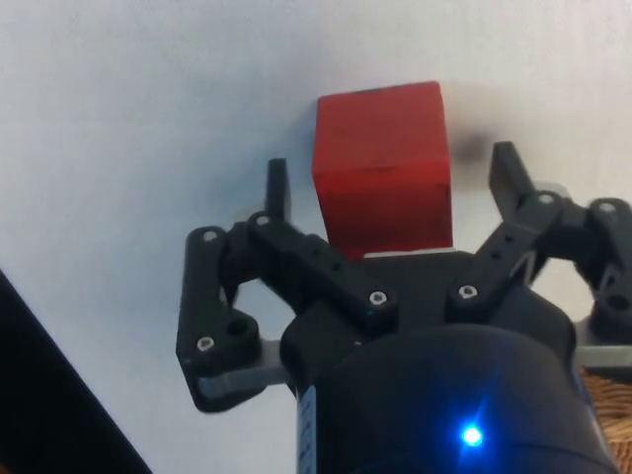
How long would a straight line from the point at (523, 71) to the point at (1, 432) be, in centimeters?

69.5 cm

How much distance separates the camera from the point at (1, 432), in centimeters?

69.2 cm

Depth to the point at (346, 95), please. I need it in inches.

9.4 in

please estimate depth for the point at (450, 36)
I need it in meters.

0.223 m

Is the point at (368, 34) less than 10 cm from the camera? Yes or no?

no

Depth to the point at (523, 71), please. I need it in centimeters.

23.2 cm

